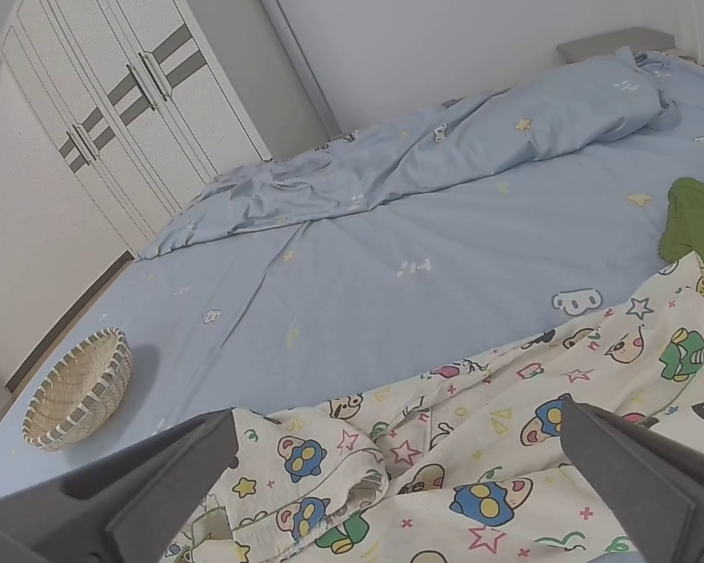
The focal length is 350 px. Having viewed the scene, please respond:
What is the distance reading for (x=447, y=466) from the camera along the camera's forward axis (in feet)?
0.865

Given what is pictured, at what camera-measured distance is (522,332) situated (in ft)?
1.106

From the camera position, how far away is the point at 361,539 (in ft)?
0.770

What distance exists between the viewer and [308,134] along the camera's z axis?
63.26 inches

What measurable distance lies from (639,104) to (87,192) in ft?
8.897

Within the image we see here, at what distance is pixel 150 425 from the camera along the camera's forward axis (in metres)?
0.492

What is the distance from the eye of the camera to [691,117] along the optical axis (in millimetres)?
420

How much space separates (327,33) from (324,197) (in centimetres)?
113.9

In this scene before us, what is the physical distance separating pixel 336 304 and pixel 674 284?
0.418 metres

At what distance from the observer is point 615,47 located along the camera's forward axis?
0.837 meters

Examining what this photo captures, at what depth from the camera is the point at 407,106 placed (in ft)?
5.052

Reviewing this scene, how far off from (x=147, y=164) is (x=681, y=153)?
2041mm

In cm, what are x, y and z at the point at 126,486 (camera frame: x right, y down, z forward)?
(-4.2, 3.9, 5.6)

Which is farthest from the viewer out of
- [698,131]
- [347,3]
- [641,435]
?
[347,3]

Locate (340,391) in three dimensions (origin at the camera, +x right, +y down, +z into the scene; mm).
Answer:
(-14, 124, 395)

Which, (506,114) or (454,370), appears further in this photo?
(506,114)

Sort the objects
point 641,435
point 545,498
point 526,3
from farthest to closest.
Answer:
1. point 526,3
2. point 545,498
3. point 641,435

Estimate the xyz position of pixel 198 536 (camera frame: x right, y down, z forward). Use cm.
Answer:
(-15.1, 24.7, 29.2)

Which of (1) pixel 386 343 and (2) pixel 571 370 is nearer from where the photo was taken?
(2) pixel 571 370

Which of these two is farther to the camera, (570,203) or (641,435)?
(570,203)

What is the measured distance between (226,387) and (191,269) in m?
0.522

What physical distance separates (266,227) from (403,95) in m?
1.083

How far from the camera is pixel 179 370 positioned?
1.873ft
